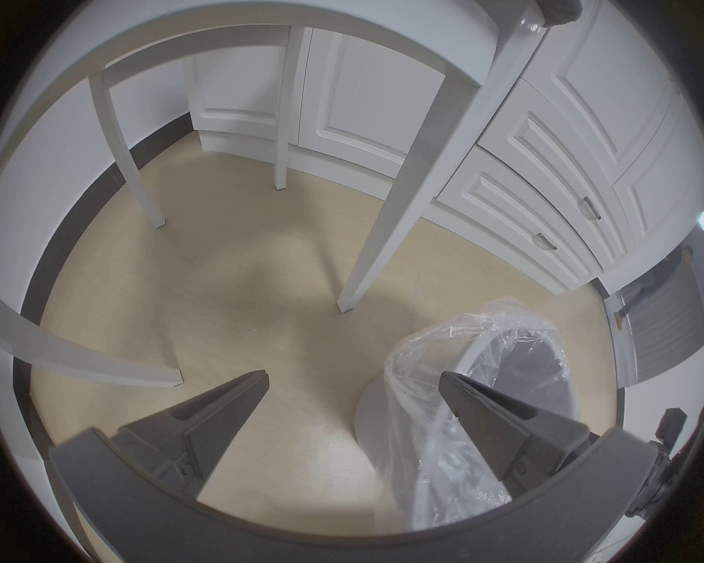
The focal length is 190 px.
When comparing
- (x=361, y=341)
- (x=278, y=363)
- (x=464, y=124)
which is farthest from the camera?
(x=361, y=341)

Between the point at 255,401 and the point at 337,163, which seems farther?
the point at 337,163

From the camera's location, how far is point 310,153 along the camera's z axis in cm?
45.7

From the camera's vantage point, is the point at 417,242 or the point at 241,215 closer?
the point at 241,215

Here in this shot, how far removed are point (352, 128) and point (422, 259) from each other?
0.37 meters

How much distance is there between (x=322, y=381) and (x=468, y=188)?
0.55m

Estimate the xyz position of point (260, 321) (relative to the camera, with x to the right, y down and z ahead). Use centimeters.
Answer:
(-15.9, 6.9, 31.0)

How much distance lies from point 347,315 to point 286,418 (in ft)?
0.68

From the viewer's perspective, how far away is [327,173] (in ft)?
1.65

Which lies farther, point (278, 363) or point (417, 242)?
point (417, 242)

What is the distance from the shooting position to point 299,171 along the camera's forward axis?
1.688 feet

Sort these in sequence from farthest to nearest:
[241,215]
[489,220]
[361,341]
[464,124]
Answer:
[489,220], [241,215], [361,341], [464,124]

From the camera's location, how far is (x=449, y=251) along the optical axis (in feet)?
1.68

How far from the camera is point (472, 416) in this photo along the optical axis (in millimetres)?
60

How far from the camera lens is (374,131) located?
367 mm

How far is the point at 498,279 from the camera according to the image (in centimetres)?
52.4

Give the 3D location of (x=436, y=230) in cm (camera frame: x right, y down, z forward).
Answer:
(26.0, -16.1, 54.3)

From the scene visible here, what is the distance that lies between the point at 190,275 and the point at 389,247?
378 mm

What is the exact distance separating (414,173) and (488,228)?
530mm

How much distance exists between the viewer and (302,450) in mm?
230

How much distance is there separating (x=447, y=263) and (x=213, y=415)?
0.55m

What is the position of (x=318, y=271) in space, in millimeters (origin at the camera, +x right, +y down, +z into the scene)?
(-67, -23, 384)

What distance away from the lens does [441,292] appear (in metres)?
0.44
